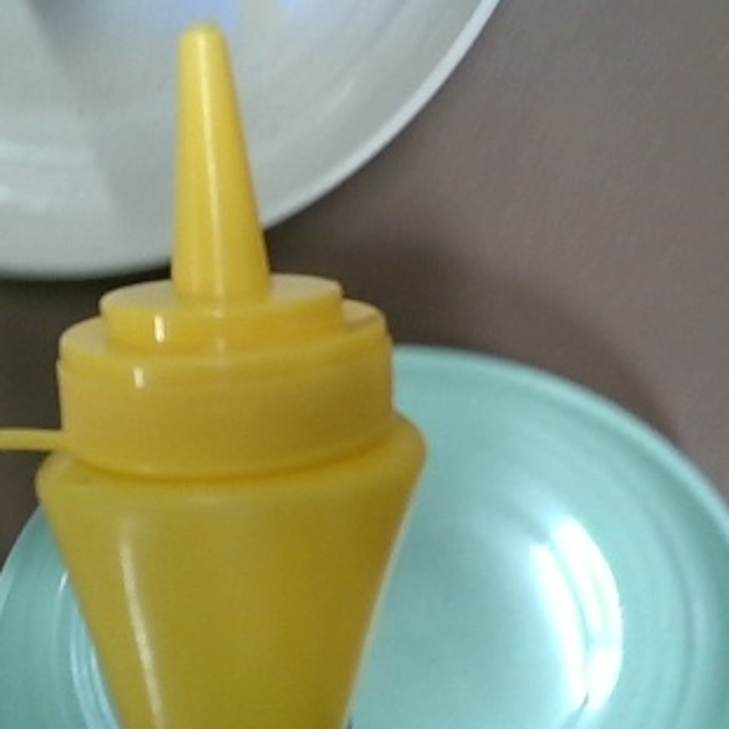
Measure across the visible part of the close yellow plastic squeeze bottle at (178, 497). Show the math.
True size ≈ 3.7 cm
Endpoints: (47, 461), (391, 556)
Apparent size = sqrt((391 - 47)^2 + (556 - 461)^2) = 357 px
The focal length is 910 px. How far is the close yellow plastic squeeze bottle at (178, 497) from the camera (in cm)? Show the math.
Depth = focal length * true size / apparent size = 910 * 3.7 / 357 = 9.4 cm
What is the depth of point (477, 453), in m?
0.22
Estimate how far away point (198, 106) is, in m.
0.10
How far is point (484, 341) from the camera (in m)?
0.22
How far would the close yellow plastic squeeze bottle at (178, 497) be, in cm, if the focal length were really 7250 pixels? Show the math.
Depth = focal length * true size / apparent size = 7250 * 3.7 / 357 = 75.1 cm
